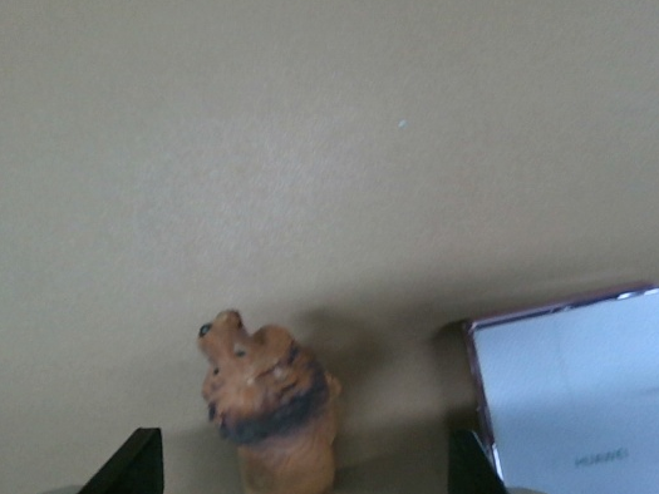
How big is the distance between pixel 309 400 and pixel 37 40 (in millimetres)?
177

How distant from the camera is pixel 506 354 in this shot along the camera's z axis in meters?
0.18

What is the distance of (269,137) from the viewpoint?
19.0cm

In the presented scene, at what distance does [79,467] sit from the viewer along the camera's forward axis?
195 millimetres

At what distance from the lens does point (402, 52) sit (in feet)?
0.61

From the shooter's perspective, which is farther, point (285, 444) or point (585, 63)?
point (585, 63)

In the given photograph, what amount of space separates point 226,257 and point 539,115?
0.13 metres

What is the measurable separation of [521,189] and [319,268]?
83mm

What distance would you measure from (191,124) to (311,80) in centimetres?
5.0

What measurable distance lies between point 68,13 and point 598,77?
0.681 feet

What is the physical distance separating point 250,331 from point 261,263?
2.7cm

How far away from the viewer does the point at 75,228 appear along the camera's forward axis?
19.5cm

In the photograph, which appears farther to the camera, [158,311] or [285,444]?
[158,311]

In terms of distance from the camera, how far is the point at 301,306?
0.623ft

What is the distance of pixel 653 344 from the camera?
6.85 inches

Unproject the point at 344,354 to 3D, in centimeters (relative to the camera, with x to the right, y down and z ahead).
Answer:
(0.6, 4.2, 18.9)

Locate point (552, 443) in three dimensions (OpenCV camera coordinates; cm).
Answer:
(8.4, 7.4, 17.8)

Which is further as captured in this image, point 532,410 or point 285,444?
point 532,410

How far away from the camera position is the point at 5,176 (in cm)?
19.6

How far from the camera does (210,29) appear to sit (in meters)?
0.19

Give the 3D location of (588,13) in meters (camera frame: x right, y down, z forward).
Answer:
(0.098, -0.089, 0.184)
